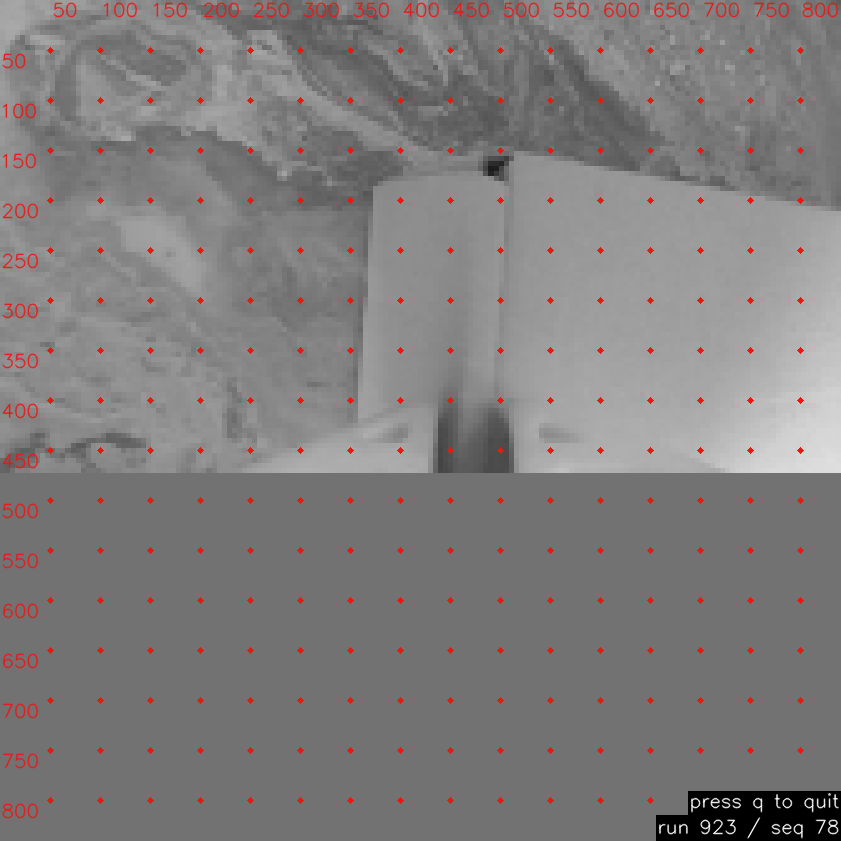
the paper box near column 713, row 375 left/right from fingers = right: 4.5 cm
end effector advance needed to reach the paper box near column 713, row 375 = 2.4 cm
